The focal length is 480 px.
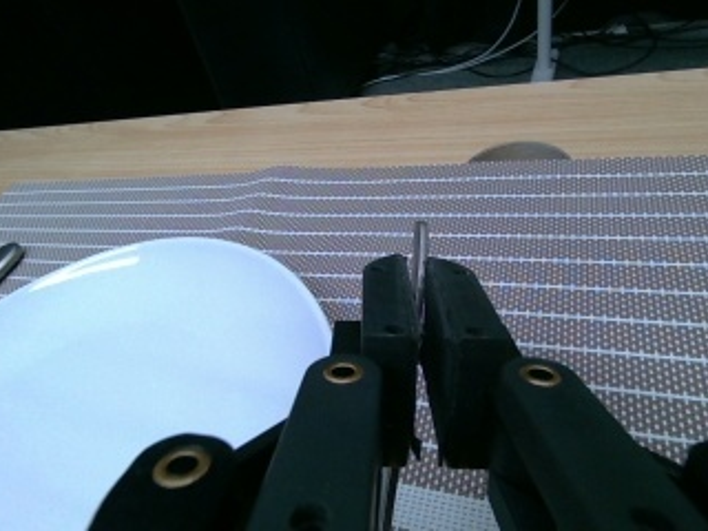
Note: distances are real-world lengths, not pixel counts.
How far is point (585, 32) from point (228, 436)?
1890 millimetres

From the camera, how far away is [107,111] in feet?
4.33

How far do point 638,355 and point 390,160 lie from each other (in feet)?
0.50

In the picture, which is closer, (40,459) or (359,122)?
(40,459)

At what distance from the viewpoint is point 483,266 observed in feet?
0.59

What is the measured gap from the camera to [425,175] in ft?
0.76

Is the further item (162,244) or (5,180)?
(5,180)

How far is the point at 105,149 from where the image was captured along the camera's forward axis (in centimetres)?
36.5

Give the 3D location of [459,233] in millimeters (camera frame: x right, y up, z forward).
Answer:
(43, 13, 197)

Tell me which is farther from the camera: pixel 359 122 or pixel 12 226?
pixel 12 226

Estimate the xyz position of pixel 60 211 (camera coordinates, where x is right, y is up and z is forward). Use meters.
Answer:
(-0.185, 0.034, 0.310)

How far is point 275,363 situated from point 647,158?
0.572 feet

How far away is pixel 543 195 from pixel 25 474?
21.8 cm

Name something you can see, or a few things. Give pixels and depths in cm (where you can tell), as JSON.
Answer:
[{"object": "thin metal utensil", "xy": [419, 244]}, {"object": "plate", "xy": [116, 355], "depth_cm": 19.4}]

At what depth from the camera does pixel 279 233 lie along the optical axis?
23.0 cm

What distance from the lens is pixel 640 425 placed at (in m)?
0.13

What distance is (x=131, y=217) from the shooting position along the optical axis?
11.00 inches

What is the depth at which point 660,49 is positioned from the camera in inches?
56.32
